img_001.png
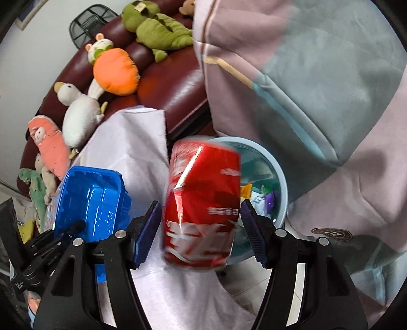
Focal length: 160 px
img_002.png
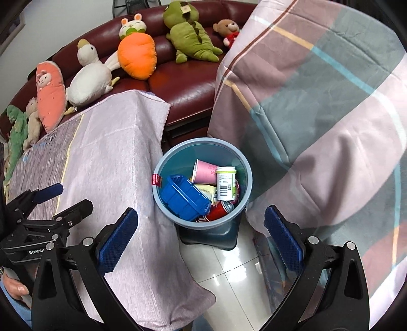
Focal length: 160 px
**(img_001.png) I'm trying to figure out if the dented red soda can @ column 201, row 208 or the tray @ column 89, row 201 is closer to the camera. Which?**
The dented red soda can is closer.

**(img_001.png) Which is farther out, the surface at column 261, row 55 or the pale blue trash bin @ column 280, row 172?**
The more distant is the pale blue trash bin @ column 280, row 172.

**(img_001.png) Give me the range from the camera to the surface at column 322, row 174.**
15.2 cm, roughly.

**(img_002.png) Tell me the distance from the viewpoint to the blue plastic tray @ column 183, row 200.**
The camera is 33.3 cm from the blue plastic tray @ column 183, row 200.

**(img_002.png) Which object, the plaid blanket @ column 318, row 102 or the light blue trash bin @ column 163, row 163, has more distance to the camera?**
I'd go with the light blue trash bin.

